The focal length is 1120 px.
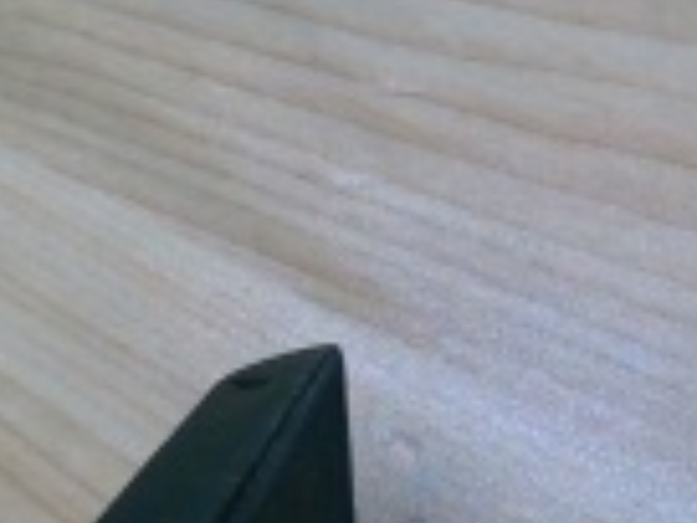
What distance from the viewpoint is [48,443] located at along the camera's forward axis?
0.400ft

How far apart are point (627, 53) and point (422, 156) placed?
30 millimetres

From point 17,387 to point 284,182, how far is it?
0.037 metres

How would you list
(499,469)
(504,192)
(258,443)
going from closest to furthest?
1. (258,443)
2. (499,469)
3. (504,192)

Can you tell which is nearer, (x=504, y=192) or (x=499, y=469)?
(x=499, y=469)

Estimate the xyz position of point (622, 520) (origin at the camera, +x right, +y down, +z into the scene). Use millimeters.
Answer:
(27, 25, 105)

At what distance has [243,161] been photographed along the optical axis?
140 mm

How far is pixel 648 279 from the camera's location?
0.121 metres

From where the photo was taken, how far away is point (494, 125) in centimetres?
13.7

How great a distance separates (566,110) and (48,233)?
0.204 ft

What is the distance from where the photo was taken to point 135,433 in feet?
0.396

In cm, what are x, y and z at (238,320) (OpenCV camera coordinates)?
(-1.1, 0.7, 12.7)

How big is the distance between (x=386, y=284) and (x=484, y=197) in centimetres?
1.6

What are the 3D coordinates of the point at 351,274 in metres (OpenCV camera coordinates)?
(0.001, 0.002, 0.128)

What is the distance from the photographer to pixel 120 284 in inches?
5.21

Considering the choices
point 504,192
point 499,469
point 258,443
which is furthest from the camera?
point 504,192

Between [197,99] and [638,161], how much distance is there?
55 mm

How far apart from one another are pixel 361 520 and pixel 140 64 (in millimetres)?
70

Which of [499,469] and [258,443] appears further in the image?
[499,469]

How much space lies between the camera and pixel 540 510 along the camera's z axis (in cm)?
10.8

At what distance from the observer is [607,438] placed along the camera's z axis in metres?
0.111

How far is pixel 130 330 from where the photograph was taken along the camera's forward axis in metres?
0.128

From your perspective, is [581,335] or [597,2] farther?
[597,2]
